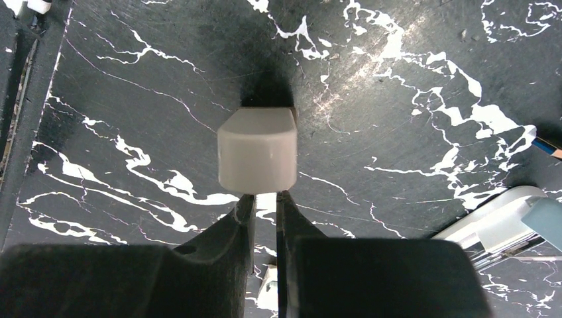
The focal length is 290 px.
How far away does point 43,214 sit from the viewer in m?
0.207

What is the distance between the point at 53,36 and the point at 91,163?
0.248ft

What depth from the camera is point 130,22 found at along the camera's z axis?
0.113 meters

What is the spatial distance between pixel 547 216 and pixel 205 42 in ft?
0.669

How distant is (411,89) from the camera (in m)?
0.134

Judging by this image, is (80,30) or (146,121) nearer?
(80,30)

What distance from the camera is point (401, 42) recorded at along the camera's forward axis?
4.66 inches

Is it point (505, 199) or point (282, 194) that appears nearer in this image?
point (282, 194)

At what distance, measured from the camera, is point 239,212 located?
10.7cm

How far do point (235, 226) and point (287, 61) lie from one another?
74 millimetres

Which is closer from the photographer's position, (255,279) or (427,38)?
(427,38)

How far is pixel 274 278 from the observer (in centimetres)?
25.5

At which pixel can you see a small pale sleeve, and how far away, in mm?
(257, 149), 105 mm

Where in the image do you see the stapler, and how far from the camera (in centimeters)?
(504,222), 18.1 centimeters

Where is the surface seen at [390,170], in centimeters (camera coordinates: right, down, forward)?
(6.5, 0.5, 17.3)

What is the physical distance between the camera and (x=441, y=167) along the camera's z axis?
171 mm

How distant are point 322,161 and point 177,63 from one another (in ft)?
0.302

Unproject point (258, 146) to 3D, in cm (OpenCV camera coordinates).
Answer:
(-0.8, -0.6, 10.4)

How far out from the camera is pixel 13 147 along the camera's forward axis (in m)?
0.164
